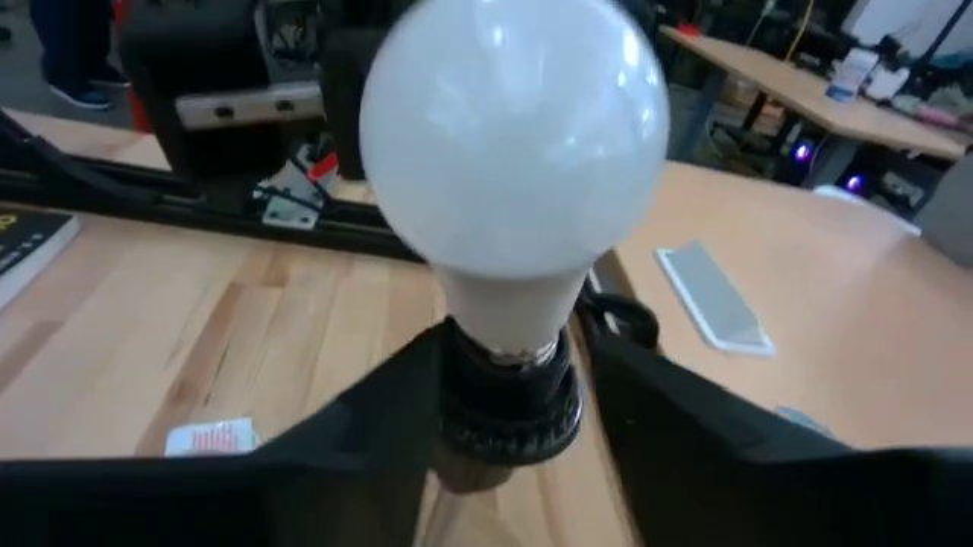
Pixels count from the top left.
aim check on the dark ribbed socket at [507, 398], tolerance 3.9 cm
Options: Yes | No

Yes

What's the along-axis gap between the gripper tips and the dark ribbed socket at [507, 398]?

0.2 in

